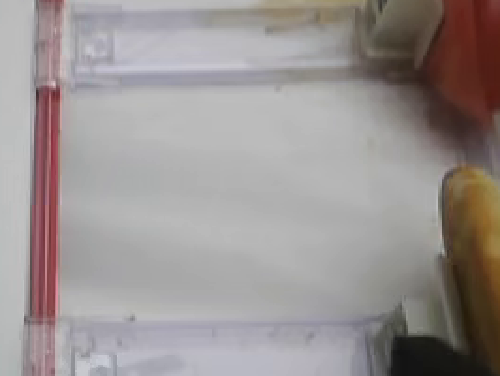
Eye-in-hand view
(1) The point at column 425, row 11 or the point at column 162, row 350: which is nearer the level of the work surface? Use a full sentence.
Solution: Of the point at column 425, row 11 and the point at column 162, row 350, the point at column 162, row 350 is lower.
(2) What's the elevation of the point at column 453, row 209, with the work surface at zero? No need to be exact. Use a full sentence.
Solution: Measured up from the work surface, the point at column 453, row 209 is at 0.06 m.
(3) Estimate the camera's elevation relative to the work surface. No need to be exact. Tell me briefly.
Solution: The camera is 0.32 m above the work surface.
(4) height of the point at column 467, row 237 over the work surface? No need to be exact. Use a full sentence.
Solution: Measured up from the work surface, the point at column 467, row 237 is at 0.06 m.
